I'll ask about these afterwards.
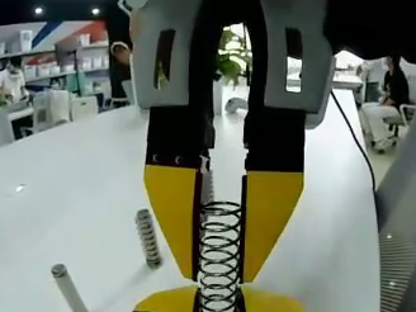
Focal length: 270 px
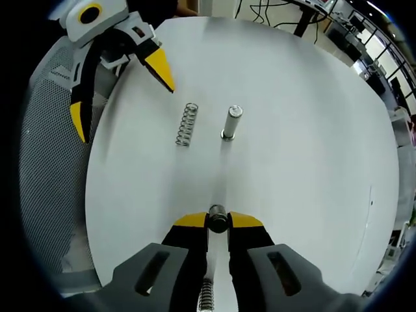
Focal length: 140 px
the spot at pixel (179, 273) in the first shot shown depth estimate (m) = 0.22
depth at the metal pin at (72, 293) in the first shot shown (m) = 0.15
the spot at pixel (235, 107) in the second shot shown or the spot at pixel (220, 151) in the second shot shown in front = spot at pixel (235, 107) in the second shot shown
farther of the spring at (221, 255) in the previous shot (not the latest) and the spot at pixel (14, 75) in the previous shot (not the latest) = spot at pixel (14, 75) in the previous shot (not the latest)
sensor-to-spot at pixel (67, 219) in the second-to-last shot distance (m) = 0.32
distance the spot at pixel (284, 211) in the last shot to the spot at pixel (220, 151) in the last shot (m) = 0.11
